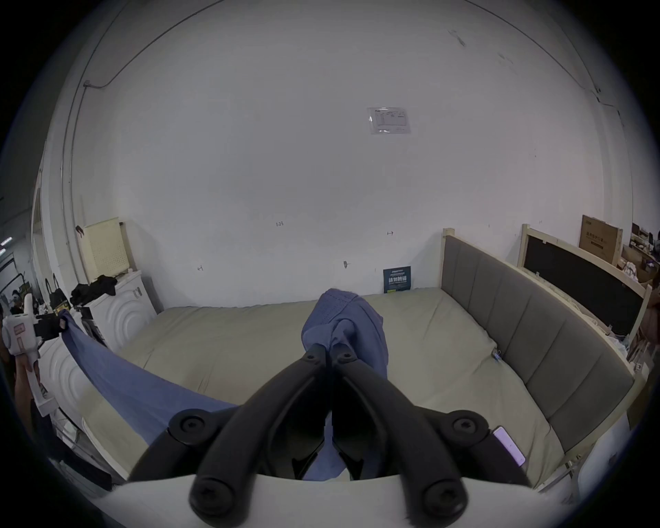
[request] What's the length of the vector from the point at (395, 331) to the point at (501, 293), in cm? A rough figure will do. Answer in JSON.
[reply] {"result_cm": 46}
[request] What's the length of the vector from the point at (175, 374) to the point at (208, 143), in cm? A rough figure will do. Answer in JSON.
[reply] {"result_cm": 125}
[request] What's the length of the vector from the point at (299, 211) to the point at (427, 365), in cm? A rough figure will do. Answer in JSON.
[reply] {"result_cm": 94}
